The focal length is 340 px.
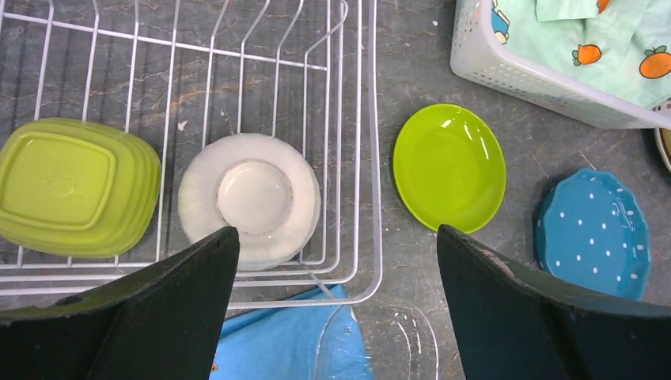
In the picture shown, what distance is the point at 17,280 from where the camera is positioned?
0.864ft

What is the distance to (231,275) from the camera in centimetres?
13.8

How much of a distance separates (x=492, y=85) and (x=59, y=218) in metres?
0.446

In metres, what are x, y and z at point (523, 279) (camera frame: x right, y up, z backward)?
(0.047, -0.023, -0.088)

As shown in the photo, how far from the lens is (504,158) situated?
1.431 feet

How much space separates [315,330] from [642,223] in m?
0.479

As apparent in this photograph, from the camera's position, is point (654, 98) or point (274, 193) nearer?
point (274, 193)

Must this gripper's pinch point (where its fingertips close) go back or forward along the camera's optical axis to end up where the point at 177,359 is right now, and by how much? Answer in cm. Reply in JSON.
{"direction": "back", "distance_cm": 5.6}

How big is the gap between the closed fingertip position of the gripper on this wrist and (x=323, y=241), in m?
0.198

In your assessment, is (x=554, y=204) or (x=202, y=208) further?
(x=554, y=204)

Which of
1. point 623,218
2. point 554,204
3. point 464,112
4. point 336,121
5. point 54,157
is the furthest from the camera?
point 623,218

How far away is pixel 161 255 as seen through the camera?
29.9 cm

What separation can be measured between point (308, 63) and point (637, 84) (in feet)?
1.447

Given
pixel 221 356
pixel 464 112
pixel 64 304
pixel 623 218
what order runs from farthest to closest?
pixel 623 218 > pixel 464 112 > pixel 221 356 > pixel 64 304

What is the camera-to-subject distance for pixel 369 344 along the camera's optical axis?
1.146ft

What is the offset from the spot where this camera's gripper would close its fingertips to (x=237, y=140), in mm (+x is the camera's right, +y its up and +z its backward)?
(-79, 58, -118)

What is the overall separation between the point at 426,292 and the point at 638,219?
345 mm

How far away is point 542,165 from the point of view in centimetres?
45.7

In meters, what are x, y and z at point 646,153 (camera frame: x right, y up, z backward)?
(0.478, 0.058, -0.531)

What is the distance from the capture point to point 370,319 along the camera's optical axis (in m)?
0.353

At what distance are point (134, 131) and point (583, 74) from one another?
0.538 meters

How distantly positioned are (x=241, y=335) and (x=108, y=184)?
16.2cm

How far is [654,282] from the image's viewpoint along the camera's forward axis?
50.2cm

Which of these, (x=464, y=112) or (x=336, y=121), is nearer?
(x=336, y=121)

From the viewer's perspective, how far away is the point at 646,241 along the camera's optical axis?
47.1 cm

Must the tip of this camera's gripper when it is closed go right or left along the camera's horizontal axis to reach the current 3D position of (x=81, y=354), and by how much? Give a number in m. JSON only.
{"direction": "left", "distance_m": 0.043}

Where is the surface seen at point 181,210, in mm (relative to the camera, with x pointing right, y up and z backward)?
(-120, -14, -257)
